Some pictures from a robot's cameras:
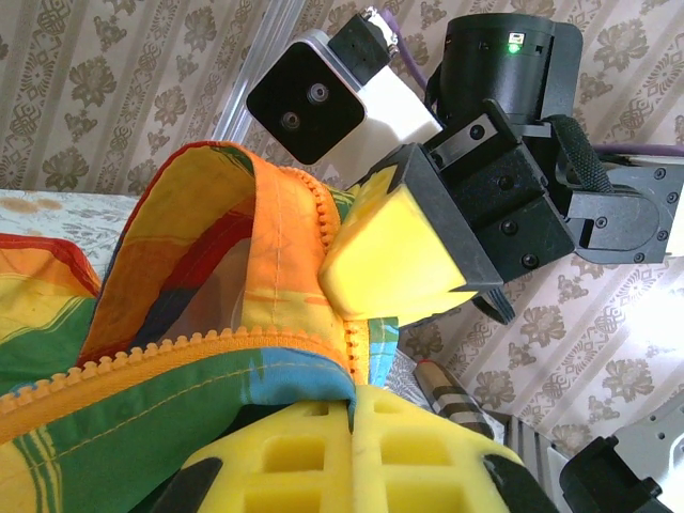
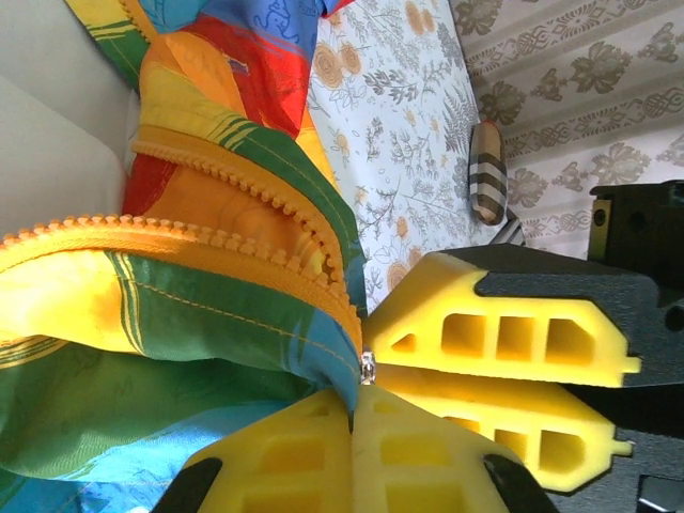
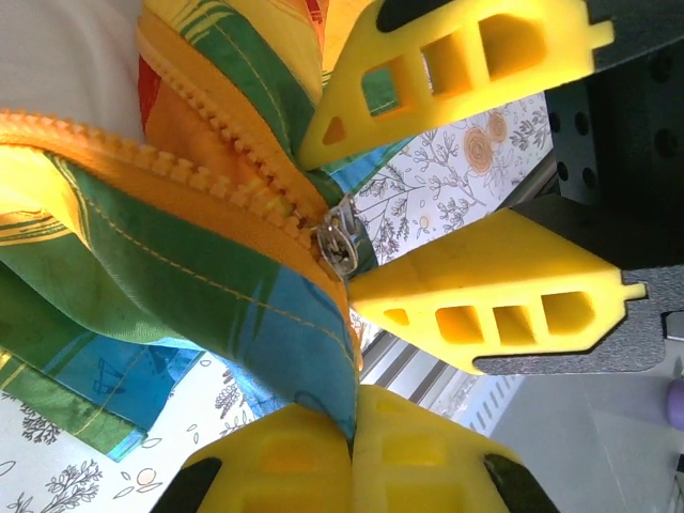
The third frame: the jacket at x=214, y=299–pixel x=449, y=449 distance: 4.4 centimetres.
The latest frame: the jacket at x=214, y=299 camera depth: 6.8 centimetres.
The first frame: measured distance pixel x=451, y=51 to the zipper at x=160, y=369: 21.3 centimetres.
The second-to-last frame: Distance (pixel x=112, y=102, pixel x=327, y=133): 16.9 centimetres.
